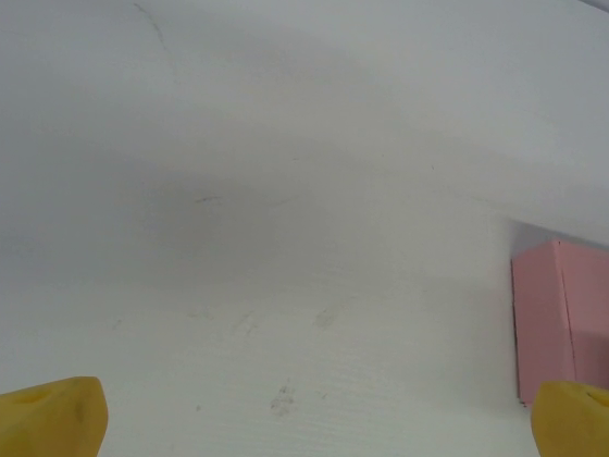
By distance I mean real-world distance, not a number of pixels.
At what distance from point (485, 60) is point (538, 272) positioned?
0.667 ft

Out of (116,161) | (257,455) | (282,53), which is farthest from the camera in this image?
(282,53)

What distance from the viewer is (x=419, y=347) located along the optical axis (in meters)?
0.26

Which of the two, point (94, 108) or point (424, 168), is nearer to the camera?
point (94, 108)

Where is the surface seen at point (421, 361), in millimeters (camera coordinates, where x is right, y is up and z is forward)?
(73, -83, 261)

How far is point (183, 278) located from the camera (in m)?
0.24

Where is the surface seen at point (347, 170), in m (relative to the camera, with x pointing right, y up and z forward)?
(0.030, 0.040, 0.293)

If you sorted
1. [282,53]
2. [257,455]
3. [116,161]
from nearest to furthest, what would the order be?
[257,455], [116,161], [282,53]

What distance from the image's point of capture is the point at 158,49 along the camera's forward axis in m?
0.28

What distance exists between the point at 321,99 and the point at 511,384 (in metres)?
0.23

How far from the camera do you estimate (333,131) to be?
30.1 centimetres

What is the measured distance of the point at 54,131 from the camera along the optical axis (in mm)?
246

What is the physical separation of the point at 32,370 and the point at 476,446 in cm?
24.9

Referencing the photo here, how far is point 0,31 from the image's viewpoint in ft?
0.84

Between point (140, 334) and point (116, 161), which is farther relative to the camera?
point (116, 161)

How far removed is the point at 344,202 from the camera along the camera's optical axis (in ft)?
0.93

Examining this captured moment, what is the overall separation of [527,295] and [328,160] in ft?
0.53

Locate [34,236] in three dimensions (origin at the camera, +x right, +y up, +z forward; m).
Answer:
(-0.141, -0.004, 0.223)

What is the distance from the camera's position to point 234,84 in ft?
0.95

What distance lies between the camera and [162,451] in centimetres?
20.6

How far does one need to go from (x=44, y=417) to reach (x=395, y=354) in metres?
0.21

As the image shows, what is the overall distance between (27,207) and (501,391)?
0.30 m

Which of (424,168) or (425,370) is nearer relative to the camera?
(425,370)
